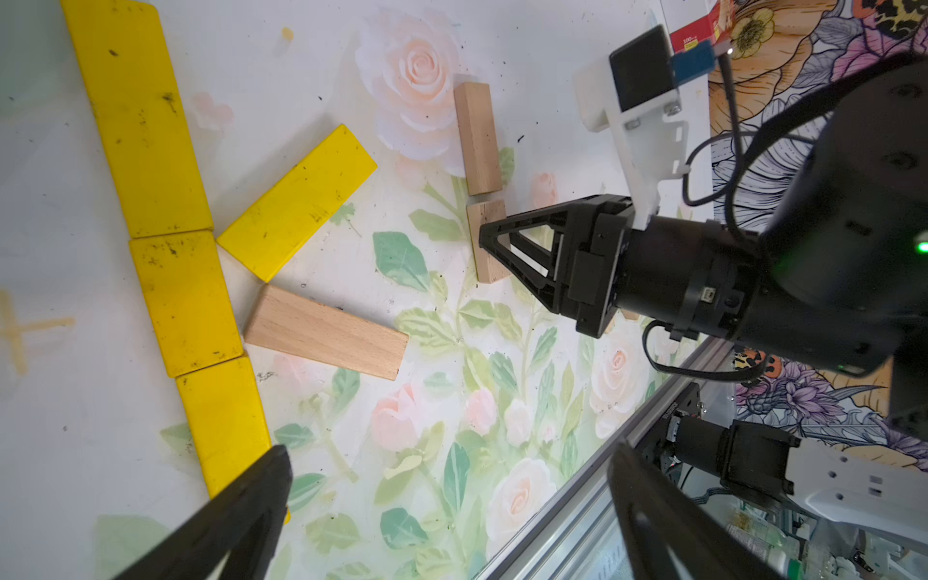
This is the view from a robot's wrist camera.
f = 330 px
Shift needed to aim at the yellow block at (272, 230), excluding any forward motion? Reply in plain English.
93mm left and 34mm up to line up with the yellow block at (272, 230).
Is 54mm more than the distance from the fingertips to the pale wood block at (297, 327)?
Nope.
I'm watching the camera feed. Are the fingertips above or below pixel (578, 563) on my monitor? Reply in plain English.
The fingertips appear above pixel (578, 563) in the photo.
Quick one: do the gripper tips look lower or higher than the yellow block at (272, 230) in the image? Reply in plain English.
In the image, the gripper tips appear lower than the yellow block at (272, 230).
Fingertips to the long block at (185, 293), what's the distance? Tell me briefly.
approx 140mm
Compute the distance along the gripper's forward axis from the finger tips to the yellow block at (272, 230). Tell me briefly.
Close to 98mm.
